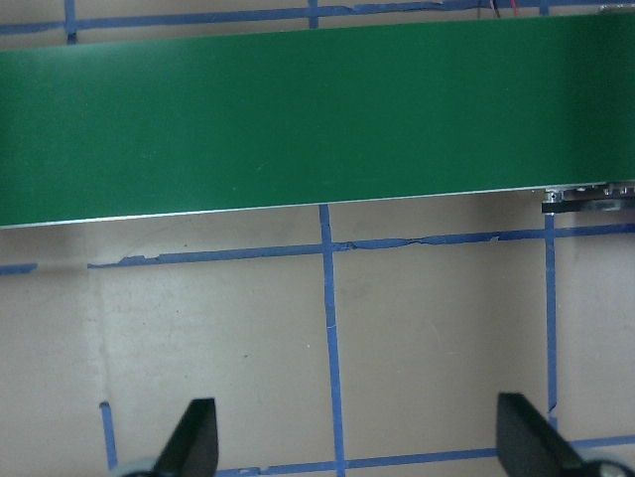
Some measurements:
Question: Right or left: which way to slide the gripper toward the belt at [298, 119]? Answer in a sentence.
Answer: In the photo, the belt at [298, 119] is found to the left of the gripper.

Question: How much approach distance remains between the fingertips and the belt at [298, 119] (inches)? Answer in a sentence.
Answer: Only counting the approach direction, the belt at [298, 119] is forward of the fingertip plane by 10in.

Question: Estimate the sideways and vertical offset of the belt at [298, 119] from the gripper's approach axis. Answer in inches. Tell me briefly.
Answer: Shift 1in left and 5in up.

